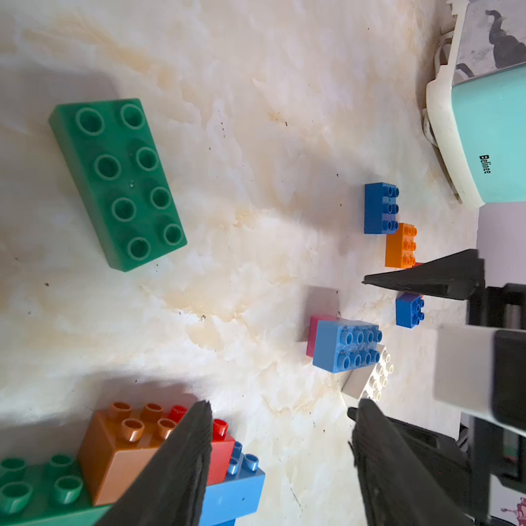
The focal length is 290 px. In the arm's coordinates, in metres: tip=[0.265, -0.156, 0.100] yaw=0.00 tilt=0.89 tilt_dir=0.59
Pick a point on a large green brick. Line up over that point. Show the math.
Large green brick: pixel (117, 183)
Spot straight below the gripper: (163, 353)
Error right in the image ≈ -0.028 m
Error up in the image ≈ 0.076 m
Image right, in the arm's axes = (cos(yaw), sin(yaw)) = (cos(0.00), sin(0.00)) = (1.000, 0.000)
Image up, in the arm's axes = (-sin(yaw), cos(yaw)) = (0.000, 1.000)
Move = error right * image right + error up * image up = -0.028 * (1.000, 0.000) + 0.076 * (0.000, 1.000) = (-0.028, 0.076) m
Goal = tip + move = (0.265, -0.156) + (-0.028, 0.076) = (0.237, -0.080) m
Distance to move = sqrt((-0.028)^2 + 0.076^2) = 0.081 m
Lined up before moving (within 0.02 m)? 0.081 >= 0.02, so no
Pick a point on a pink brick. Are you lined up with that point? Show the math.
Pink brick: pixel (312, 334)
Spot straight below the gripper: (163, 353)
Error right in the image ≈ 0.124 m
Error up in the image ≈ -0.015 m, ignoring height (the point only appears above the landing spot because of the viewpoint)
Image right, in the arm's axes = (cos(yaw), sin(yaw)) = (cos(0.00), sin(0.00)) = (1.000, 0.000)
Image up, in the arm's axes = (-sin(yaw), cos(yaw)) = (0.000, 1.000)
Move = error right * image right + error up * image up = 0.124 * (1.000, 0.000) + (-0.015) * (0.000, 1.000) = (0.124, -0.015) m
Goal = tip + move = (0.265, -0.156) + (0.124, -0.015) = (0.389, -0.171) m
Distance to move = sqrt(0.124^2 + (-0.015)^2) = 0.125 m
Lined up (within 0.02 m)? 0.125 >= 0.02, so no
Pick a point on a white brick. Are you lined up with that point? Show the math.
White brick: pixel (374, 377)
Spot straight below the gripper: (163, 353)
Error right in the image ≈ 0.204 m
Error up in the image ≈ -0.068 m
Image right, in the arm's axes = (cos(yaw), sin(yaw)) = (cos(0.00), sin(0.00)) = (1.000, 0.000)
Image up, in the arm's axes = (-sin(yaw), cos(yaw)) = (0.000, 1.000)
Move = error right * image right + error up * image up = 0.204 * (1.000, 0.000) + (-0.068) * (0.000, 1.000) = (0.204, -0.068) m
Goal = tip + move = (0.265, -0.156) + (0.204, -0.068) = (0.469, -0.224) m
Distance to move = sqrt(0.204^2 + (-0.068)^2) = 0.215 m
Lined up (within 0.02 m)? 0.215 >= 0.02, so no
